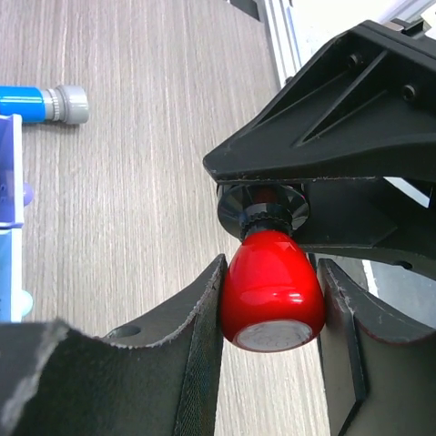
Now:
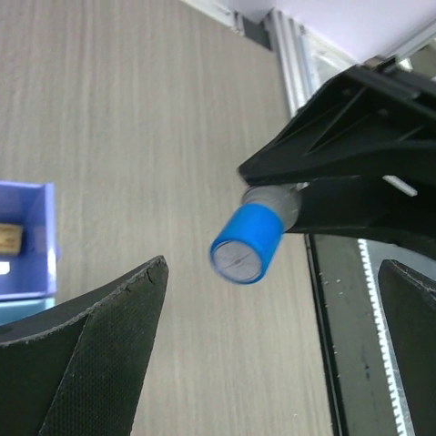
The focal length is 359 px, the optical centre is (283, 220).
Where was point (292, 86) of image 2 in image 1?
[281, 56]
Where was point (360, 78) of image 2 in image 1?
moved
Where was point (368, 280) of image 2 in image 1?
hidden
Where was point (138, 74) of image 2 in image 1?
[119, 31]
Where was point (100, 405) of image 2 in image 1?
on the gripper
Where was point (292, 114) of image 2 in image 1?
[281, 85]
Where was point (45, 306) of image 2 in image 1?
[13, 236]
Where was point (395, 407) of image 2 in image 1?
hidden
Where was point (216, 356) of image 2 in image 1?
hidden
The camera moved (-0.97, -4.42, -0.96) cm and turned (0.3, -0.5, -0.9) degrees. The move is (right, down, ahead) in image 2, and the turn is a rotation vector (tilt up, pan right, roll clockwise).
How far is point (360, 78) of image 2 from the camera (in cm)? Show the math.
In image 1: it moved, so can't triangulate
Estimated depth ≈ 18.0 cm
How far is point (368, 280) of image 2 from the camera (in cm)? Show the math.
In image 1: hidden, so can't triangulate
Estimated depth ≈ 57.7 cm
